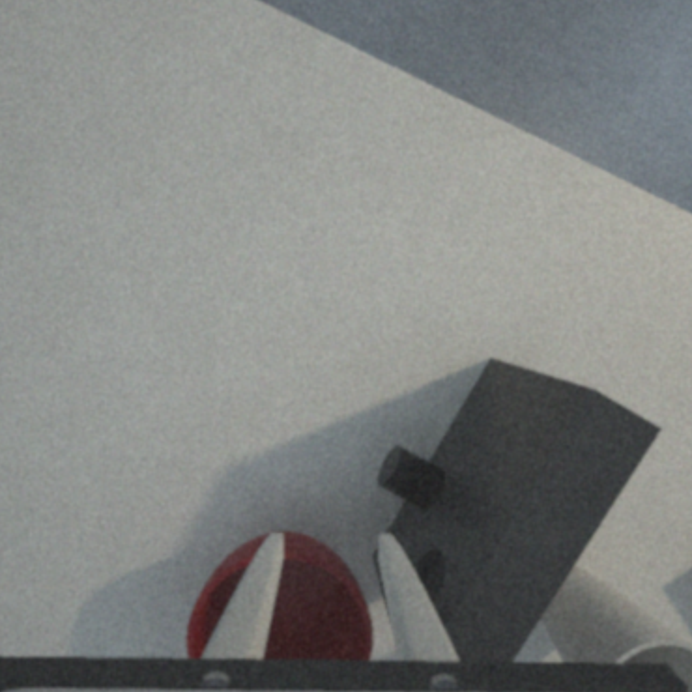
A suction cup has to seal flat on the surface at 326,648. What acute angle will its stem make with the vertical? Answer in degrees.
72 degrees.
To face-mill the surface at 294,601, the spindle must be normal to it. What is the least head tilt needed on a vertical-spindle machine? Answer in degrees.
0 degrees.
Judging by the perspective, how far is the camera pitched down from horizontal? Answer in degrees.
83 degrees.
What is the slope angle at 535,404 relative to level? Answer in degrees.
90 degrees.
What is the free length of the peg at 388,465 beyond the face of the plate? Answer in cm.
3.0 cm.
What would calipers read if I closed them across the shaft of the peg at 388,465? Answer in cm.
2.6 cm.
